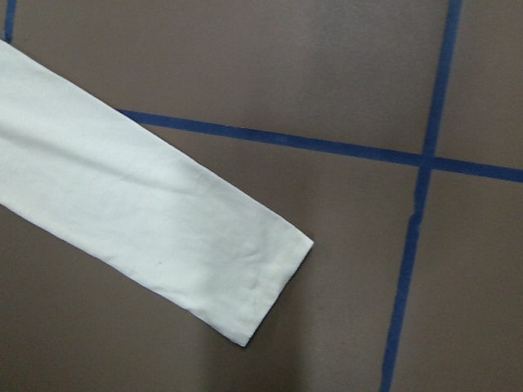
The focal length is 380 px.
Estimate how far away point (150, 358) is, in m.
0.352
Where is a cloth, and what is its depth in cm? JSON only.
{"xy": [86, 173], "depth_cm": 34.9}
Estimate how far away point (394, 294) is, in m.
0.308
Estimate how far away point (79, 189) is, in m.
0.352
